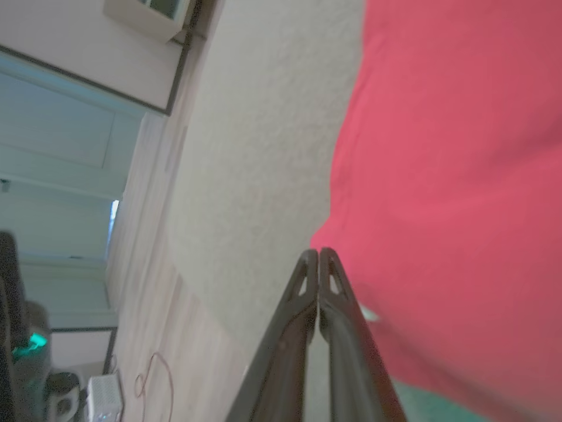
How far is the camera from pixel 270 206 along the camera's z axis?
234mm

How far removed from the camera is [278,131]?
0.241m

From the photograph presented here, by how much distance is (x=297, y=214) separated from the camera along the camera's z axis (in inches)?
8.04

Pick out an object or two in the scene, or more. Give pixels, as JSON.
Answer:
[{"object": "garment", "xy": [496, 176]}]

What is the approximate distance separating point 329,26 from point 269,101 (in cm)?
7.7

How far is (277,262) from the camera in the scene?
0.711ft

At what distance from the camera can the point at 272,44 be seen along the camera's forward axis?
0.925 ft

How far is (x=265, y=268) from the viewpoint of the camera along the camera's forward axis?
0.754 feet

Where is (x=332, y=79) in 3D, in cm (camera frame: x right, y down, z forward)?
(3.4, -8.7, 19.4)

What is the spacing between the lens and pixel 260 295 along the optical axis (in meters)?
0.230

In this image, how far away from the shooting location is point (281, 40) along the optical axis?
10.70 inches

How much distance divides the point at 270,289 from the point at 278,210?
0.204 ft

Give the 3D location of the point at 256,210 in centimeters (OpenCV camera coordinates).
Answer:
(-2.0, 0.0, 25.1)
